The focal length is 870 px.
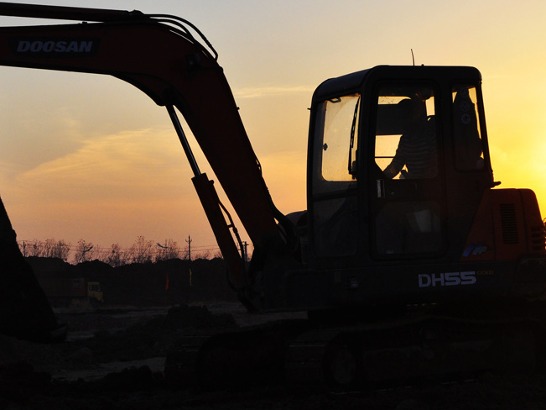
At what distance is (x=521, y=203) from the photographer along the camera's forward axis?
1037cm

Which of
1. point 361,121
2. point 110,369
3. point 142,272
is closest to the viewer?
point 361,121

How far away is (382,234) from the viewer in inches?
370

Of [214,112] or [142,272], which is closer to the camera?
[214,112]

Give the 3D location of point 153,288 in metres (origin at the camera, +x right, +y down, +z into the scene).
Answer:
(-7.86, 5.47, 57.26)

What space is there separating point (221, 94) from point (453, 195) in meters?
2.86

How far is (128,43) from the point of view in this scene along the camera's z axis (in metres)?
9.51

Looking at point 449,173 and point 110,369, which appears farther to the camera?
point 110,369

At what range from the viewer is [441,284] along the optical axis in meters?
9.60

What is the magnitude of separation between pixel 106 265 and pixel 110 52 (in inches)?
2035

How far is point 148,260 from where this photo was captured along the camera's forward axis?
72.6 metres

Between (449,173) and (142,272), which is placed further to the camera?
(142,272)

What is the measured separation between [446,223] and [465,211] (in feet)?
0.95

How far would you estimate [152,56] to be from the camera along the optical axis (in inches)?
377

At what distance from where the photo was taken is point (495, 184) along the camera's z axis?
994 centimetres

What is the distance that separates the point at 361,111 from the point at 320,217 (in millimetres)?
1272

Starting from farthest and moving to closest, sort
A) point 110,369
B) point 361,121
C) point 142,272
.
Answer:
point 142,272 → point 110,369 → point 361,121

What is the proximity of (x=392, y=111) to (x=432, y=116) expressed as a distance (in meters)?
0.50

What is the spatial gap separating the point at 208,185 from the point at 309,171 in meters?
1.16

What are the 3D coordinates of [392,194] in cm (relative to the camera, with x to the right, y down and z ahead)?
(130, -11, 937)

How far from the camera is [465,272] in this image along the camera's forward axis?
9784 millimetres

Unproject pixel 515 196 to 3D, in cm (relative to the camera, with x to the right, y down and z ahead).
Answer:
(293, -11, 1035)

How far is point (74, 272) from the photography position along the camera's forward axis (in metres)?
58.4
